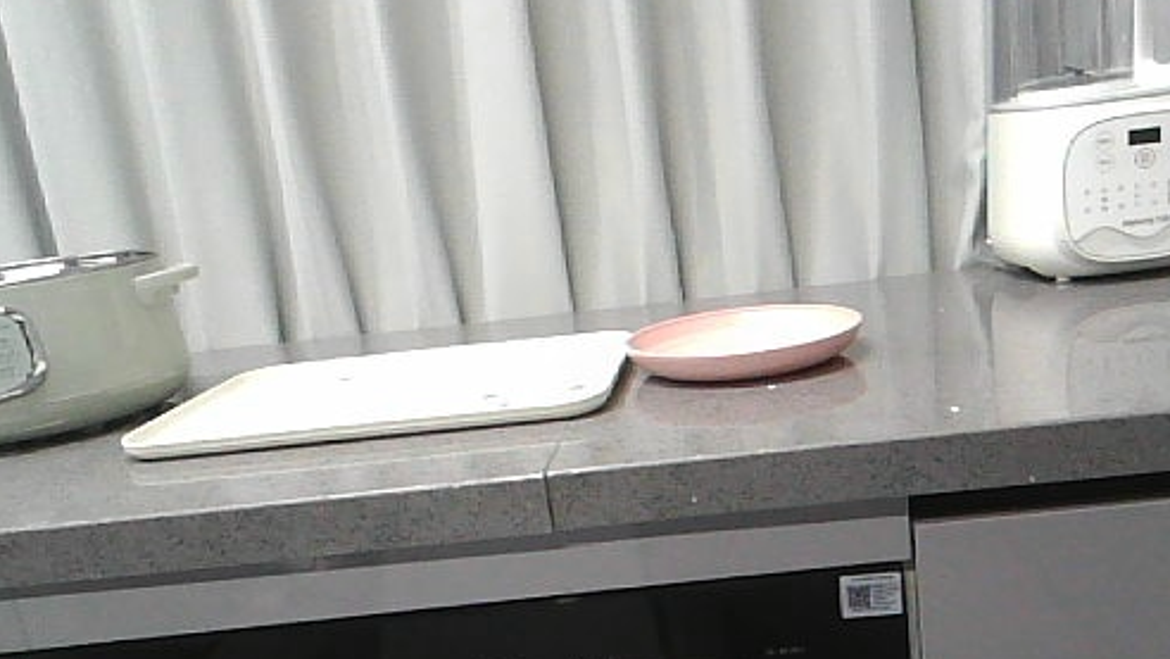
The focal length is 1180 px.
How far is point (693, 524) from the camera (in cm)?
76.1
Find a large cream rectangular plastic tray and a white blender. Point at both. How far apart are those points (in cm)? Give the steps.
Large cream rectangular plastic tray: at (274, 400), depth ≈ 104.1 cm
White blender: at (1109, 174), depth ≈ 109.5 cm
Difference across the image ≈ 78.3 cm
Depth difference = 109.5 - 104.1 = 5.4 cm
Total distance = √(difference across the image² + depth difference²) = √(78.3² + 5.4²) = 78.5 cm
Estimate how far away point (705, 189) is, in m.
1.343
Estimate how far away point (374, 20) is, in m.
1.265
